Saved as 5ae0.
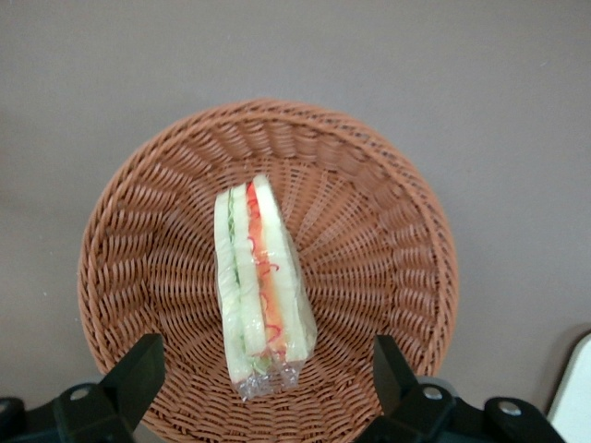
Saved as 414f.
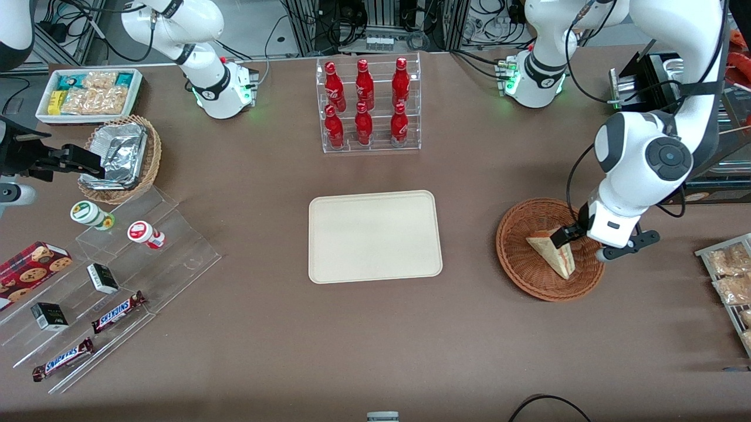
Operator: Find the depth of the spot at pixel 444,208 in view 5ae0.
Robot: 0.325 meters.
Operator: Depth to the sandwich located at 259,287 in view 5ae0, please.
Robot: 0.224 meters.
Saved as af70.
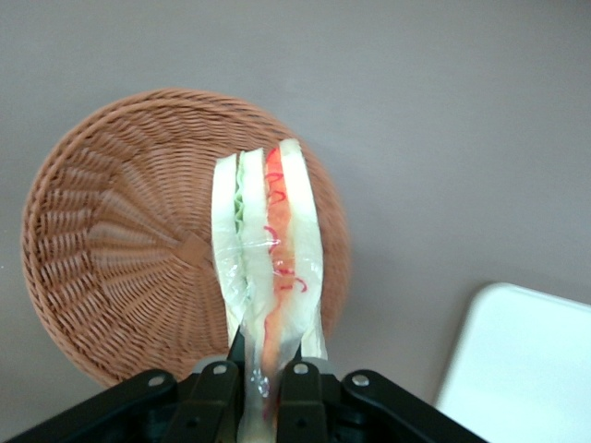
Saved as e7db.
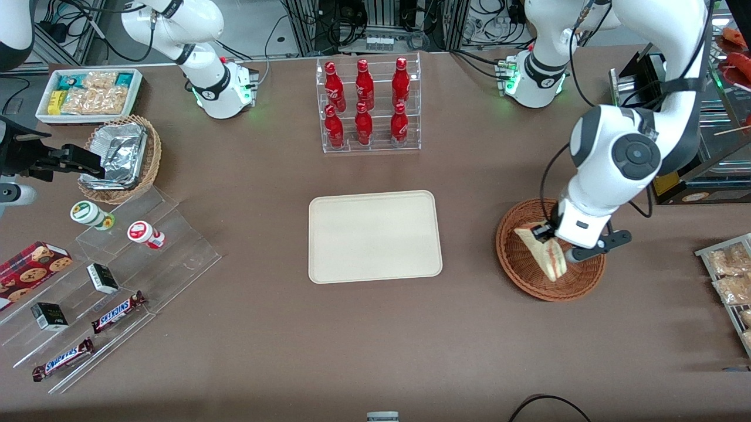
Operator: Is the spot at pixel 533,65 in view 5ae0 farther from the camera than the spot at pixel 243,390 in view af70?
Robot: Yes.
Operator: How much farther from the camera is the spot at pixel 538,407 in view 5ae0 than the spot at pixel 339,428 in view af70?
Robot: 0.239 meters.
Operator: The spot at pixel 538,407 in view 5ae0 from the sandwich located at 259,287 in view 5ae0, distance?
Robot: 0.316 meters.
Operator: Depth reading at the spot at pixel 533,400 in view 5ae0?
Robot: 0.345 meters.
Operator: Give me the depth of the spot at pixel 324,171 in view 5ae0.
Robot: 0.305 meters.
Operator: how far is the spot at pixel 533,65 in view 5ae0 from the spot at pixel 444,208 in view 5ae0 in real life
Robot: 0.146 meters.
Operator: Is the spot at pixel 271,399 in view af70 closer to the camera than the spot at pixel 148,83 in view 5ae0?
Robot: Yes.
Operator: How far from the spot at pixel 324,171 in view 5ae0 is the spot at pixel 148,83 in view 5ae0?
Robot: 0.172 meters.
